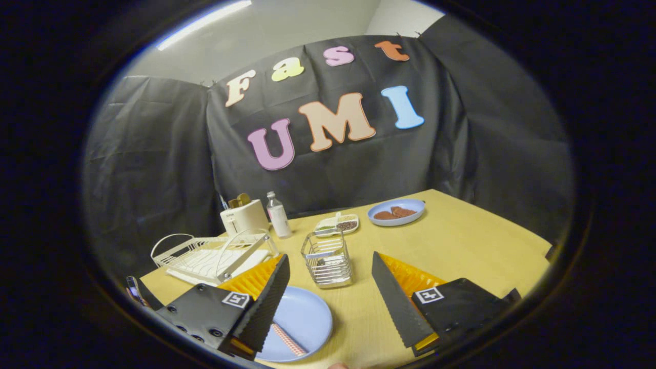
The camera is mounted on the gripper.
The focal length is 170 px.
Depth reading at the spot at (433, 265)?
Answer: 24.5 cm
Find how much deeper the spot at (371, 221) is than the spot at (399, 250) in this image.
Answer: 18.1 cm
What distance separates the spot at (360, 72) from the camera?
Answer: 73.9 cm
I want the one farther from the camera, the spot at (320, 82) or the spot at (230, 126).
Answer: the spot at (230, 126)
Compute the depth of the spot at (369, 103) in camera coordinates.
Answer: 77.9 cm
